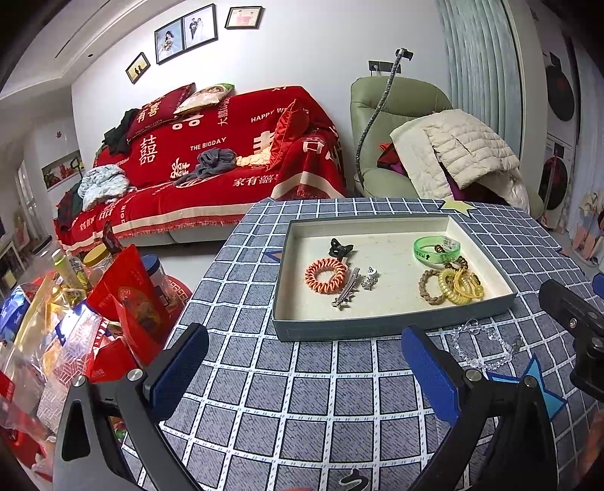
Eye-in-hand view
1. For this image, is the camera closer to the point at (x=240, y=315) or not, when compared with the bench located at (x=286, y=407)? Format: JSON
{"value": false}
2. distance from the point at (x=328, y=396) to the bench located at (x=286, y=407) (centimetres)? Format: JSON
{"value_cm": 3.8}
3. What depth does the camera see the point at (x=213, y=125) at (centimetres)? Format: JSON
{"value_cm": 142.8}
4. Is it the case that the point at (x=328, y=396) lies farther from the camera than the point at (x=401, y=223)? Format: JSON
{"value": false}
